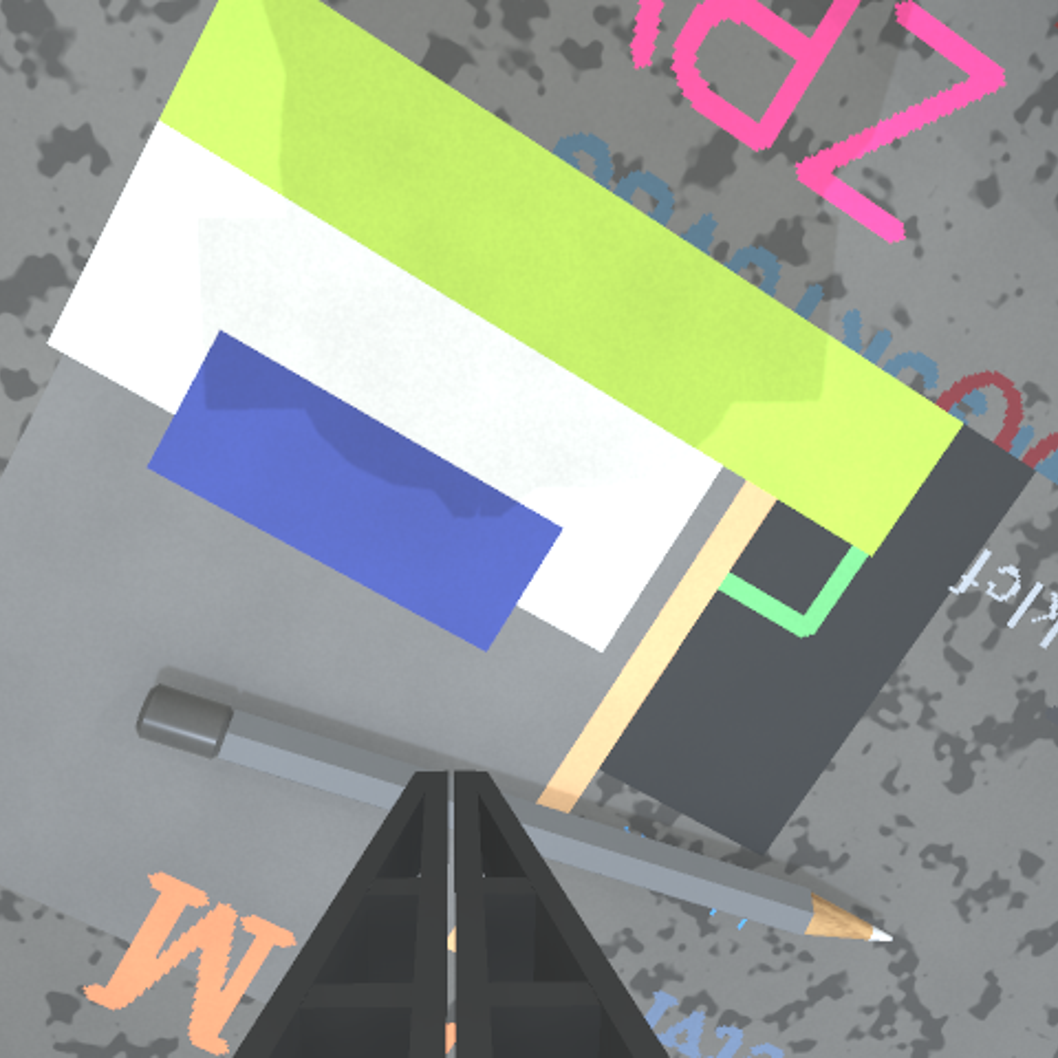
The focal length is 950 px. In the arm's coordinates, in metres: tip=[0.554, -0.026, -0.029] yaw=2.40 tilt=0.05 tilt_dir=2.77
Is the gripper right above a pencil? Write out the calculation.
Pencil: pixel (543, 823)
Going straight down, the gripper lands at: (435, 611)
Error right in the picture: about 0.017 m
Error up in the picture: about -0.033 m
Picture right, in the arm's axes = (cos(yaw), sin(yaw)) = (cos(2.40), sin(2.40)) = (-0.737, 0.675)
Picture up, in the arm's axes = (-sin(yaw), cos(yaw)) = (-0.675, -0.737)
Move = error right * picture right + error up * picture up = 0.017 * (-0.737, 0.675) + (-0.033) * (-0.675, -0.737) = (0.010, 0.036) m
Target = tip + move = (0.554, -0.026) + (0.010, 0.036) = (0.564, 0.010) m
Distance to move = sqrt(0.010^2 + 0.036^2) = 0.037 m
Lined up (within 0.02 m)? 0.037 >= 0.02, so no
